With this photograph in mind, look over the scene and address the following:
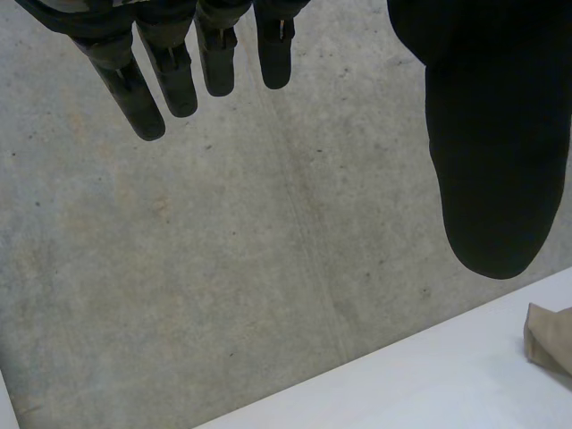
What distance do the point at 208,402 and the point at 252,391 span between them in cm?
8.3

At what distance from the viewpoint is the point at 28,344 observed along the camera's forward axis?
591mm

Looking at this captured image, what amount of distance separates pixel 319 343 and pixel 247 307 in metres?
0.164

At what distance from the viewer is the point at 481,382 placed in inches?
21.48

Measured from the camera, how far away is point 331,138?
0.721 m

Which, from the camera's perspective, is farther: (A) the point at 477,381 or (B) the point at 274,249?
(B) the point at 274,249

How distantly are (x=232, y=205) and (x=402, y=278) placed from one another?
0.386m

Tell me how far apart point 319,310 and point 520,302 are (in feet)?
1.420

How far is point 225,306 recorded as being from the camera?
66.2 centimetres

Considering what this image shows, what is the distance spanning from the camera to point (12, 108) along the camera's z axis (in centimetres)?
60.0

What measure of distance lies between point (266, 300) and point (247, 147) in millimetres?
301

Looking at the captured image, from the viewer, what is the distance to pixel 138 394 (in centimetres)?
62.3

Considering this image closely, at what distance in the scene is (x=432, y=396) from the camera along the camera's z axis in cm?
54.8

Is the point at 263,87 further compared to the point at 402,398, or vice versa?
the point at 263,87

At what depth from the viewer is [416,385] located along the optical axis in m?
0.582

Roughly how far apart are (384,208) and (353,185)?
84 mm

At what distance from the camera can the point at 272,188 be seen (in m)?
0.690

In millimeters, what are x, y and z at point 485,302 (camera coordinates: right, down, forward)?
(445, 190, 778)

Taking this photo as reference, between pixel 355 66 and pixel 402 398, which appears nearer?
pixel 402 398

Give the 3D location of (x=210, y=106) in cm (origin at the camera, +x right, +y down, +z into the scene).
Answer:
(-14.7, -21.3, 67.2)

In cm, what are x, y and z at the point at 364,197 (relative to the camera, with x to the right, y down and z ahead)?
(16.1, -4.2, 73.0)
